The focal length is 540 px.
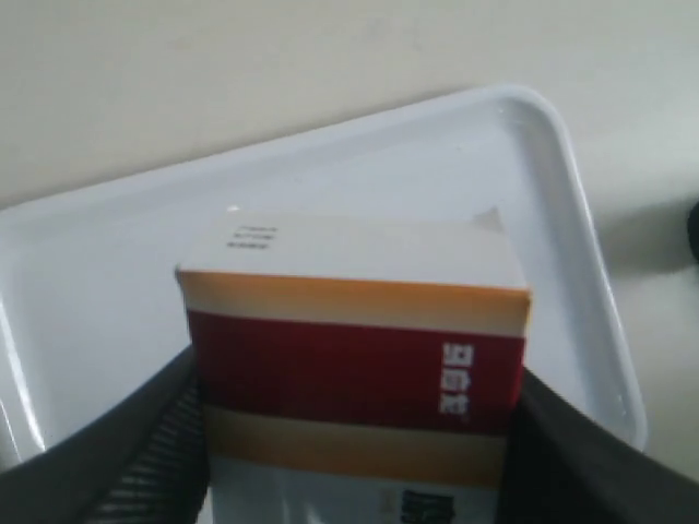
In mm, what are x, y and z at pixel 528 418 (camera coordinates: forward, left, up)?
(88, -29, -29)

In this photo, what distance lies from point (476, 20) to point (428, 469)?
0.696ft

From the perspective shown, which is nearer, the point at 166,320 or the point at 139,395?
the point at 139,395

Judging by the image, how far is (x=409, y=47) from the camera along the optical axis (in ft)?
0.79

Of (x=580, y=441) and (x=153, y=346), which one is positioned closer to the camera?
(x=580, y=441)

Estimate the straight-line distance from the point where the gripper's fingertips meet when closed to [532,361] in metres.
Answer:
0.16

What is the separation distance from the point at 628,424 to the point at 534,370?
0.178 feet

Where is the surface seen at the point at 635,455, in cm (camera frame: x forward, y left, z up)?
(7.6, -4.0, -3.1)

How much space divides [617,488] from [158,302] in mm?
186

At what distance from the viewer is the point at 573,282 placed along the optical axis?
25.2cm

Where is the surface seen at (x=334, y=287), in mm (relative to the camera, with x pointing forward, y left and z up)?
(82, 2, -8)

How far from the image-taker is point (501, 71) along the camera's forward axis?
0.816 ft

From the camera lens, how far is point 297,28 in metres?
0.23

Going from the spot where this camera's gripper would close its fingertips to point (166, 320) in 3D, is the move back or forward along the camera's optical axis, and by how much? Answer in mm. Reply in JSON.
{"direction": "forward", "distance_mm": 98}

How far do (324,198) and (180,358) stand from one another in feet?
0.45

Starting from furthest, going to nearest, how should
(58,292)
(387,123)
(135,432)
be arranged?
(387,123) → (58,292) → (135,432)

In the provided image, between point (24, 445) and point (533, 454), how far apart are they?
19.7 centimetres

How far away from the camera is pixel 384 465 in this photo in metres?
0.09

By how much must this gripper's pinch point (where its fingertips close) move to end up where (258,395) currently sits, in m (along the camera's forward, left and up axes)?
(-0.028, 0.017, 0.005)

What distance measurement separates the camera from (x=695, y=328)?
0.27 meters

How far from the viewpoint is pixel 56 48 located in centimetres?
21.2

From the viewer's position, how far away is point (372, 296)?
0.268ft

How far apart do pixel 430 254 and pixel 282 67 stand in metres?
0.16

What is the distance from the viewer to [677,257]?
10.47 inches

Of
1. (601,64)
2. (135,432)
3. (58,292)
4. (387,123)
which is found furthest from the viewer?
(601,64)

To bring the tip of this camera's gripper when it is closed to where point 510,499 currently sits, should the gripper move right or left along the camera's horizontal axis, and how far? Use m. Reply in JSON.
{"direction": "right", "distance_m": 0.027}

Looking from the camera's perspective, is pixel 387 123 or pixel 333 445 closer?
pixel 333 445
